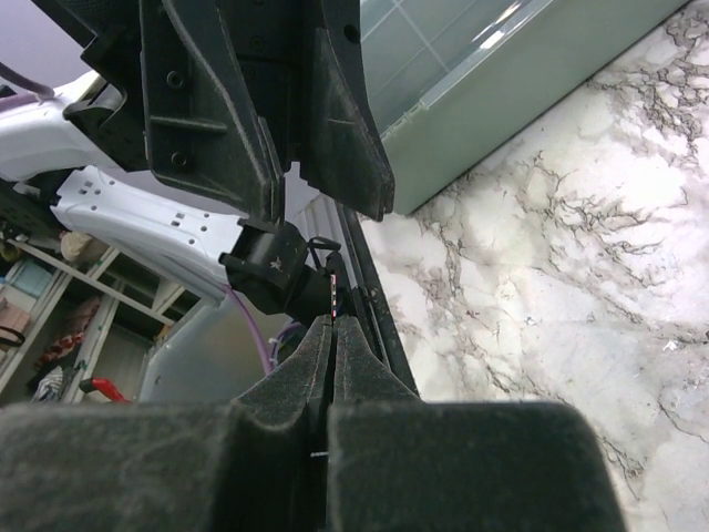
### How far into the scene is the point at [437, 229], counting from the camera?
489 millimeters

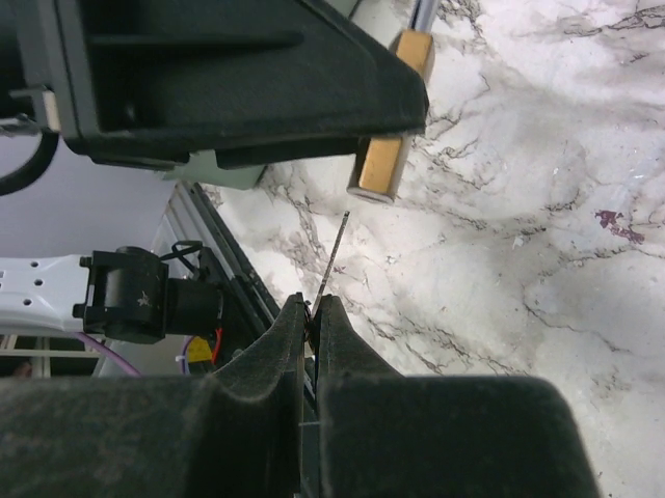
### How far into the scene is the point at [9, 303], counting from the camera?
341 millimeters

